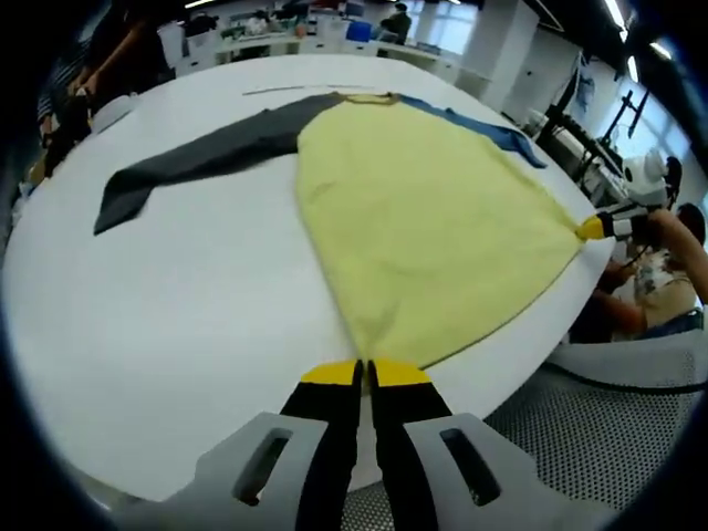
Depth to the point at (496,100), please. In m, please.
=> 2.826 m.
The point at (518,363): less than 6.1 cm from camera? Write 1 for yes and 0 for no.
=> 0
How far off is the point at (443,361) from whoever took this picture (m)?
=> 0.141 m.
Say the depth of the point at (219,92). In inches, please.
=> 14.1 in.
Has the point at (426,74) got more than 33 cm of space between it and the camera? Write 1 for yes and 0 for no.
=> 1
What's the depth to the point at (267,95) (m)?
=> 0.344 m.
